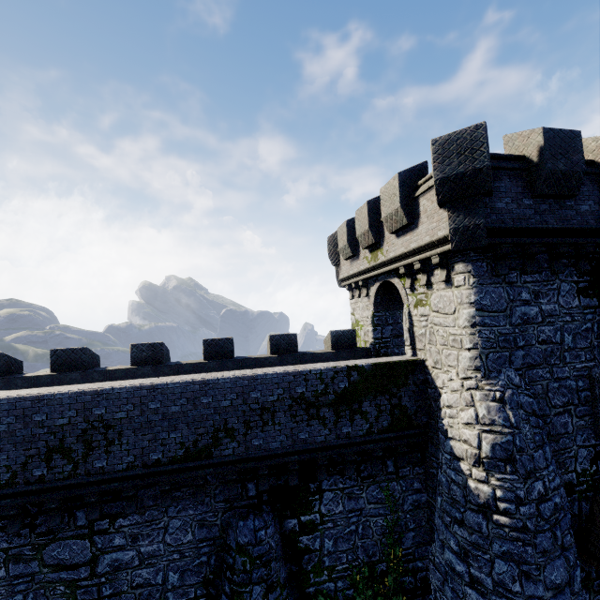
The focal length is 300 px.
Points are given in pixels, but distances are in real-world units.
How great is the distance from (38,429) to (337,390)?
8829 mm

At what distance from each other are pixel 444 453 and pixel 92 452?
10.6 meters

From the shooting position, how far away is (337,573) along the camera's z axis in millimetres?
10289

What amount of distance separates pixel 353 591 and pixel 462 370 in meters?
8.45

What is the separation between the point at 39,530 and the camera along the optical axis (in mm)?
8680

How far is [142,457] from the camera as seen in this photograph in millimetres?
8891

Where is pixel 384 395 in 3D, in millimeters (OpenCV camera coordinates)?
(2985, 3348, 10555)

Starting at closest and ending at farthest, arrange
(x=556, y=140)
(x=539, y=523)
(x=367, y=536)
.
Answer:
(x=539, y=523) < (x=556, y=140) < (x=367, y=536)

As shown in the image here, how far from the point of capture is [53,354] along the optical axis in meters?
12.3

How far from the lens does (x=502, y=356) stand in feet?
28.2

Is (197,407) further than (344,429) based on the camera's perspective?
No

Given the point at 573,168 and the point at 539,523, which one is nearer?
the point at 539,523

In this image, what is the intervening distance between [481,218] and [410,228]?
2.77 meters

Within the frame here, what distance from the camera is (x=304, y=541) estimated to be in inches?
400

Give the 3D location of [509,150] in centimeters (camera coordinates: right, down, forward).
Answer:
(640, -457, 916)

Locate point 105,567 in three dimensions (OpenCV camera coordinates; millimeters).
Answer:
(-5795, 7974, 8938)

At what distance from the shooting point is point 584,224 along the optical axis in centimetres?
891

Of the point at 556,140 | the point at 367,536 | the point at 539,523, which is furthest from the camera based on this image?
the point at 367,536

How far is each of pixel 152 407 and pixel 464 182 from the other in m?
11.0

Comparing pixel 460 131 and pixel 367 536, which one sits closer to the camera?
pixel 460 131

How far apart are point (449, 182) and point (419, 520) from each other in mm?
11689

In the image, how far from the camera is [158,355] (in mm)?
13109

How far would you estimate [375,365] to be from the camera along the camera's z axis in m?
10.6
